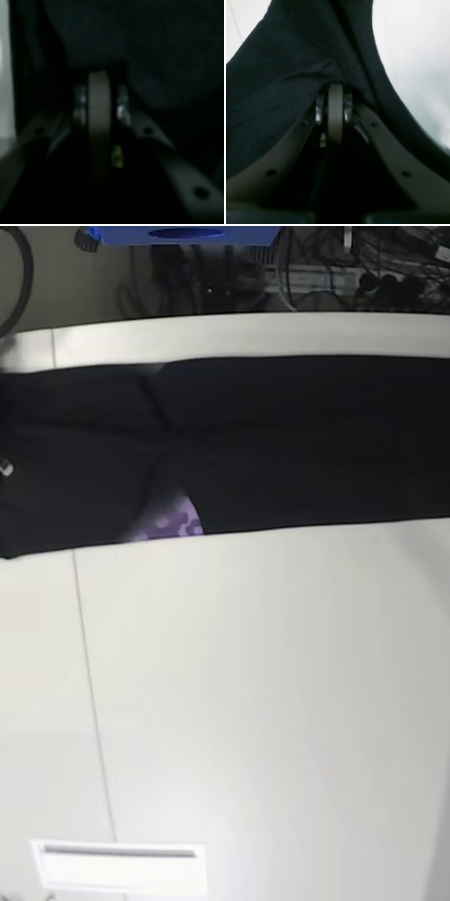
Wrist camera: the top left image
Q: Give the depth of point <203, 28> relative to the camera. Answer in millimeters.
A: 124
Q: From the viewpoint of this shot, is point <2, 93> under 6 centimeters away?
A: No
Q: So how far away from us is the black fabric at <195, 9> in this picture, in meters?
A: 0.122
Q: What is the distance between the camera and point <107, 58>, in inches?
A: 4.7
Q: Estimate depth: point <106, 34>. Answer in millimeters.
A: 119
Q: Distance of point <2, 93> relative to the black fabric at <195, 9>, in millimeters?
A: 99
